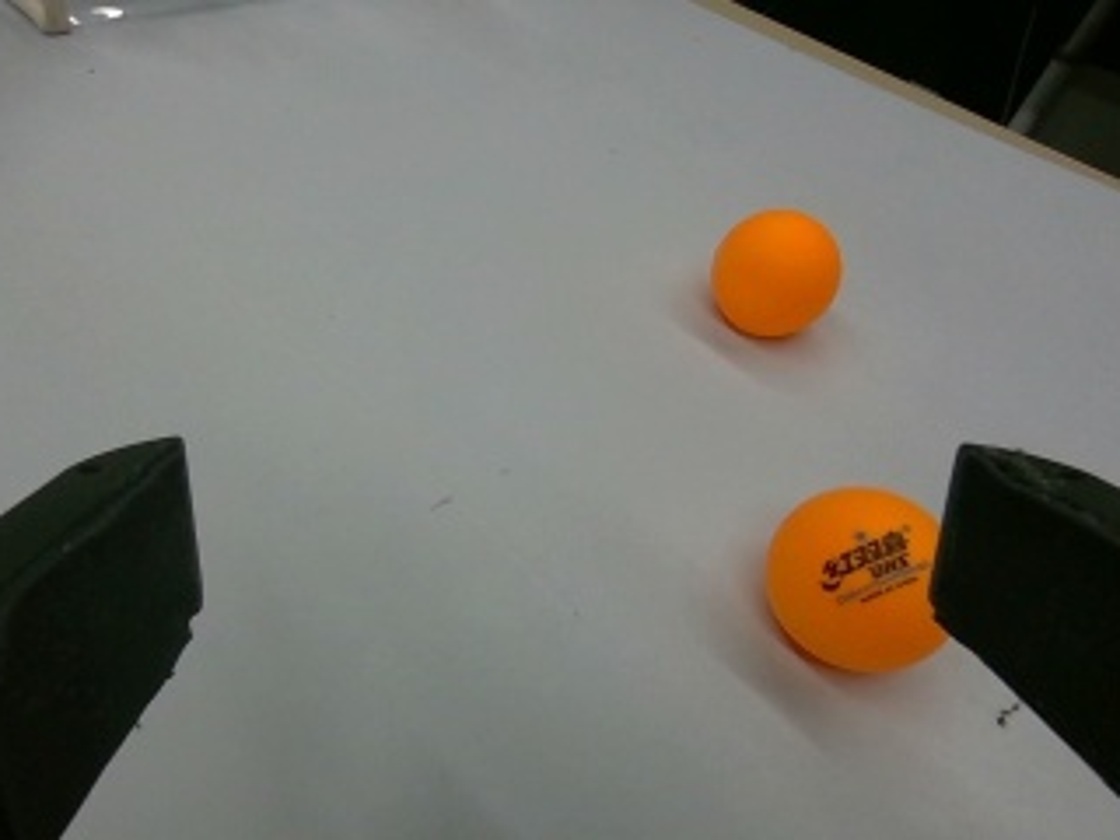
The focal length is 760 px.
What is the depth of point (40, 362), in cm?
20.0
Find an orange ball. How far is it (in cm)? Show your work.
Position in the image: (775, 267)
Endpoints: (764, 211), (789, 335)
Apparent size = √((789 − 764)² + (335 − 211)²) = 126 px
Physical size ≈ 3.9 cm
Depth = focal length × physical size / apparent size = 760 × 3.9 / 126 = 23.5 cm
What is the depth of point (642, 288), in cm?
26.1
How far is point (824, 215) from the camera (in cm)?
31.5
